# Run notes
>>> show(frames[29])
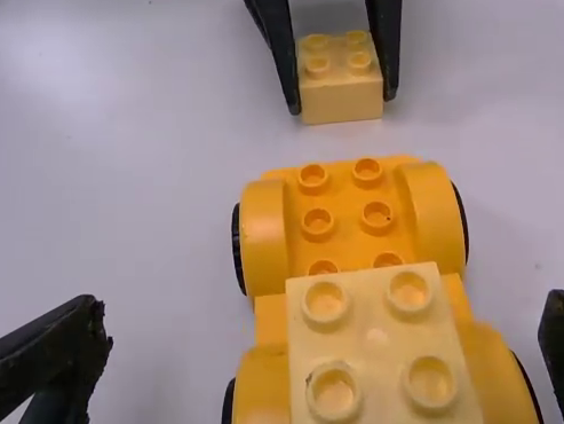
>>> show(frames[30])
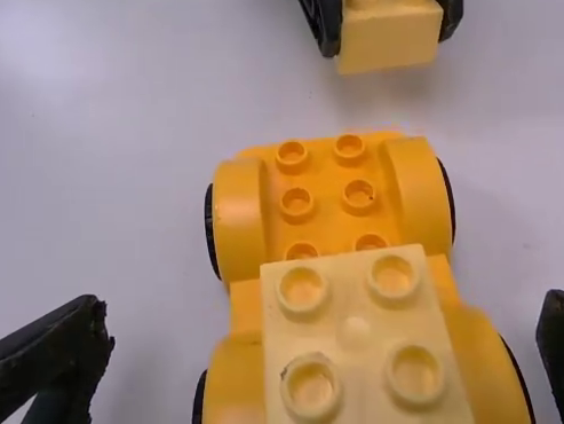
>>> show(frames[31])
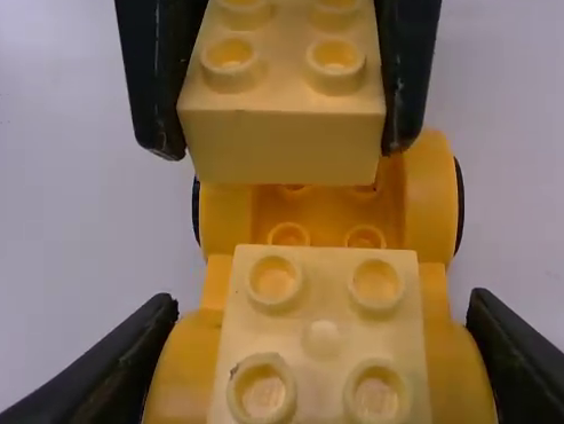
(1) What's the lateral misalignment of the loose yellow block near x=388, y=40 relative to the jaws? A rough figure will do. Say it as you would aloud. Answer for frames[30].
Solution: Right two centimetres.
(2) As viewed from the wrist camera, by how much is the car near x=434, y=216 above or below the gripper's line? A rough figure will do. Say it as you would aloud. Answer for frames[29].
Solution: Up one centimetre.
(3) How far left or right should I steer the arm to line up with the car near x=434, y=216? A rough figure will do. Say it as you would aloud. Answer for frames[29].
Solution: Right three centimetres.
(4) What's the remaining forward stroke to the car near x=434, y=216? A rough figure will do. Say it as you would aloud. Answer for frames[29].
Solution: Two centimetres.
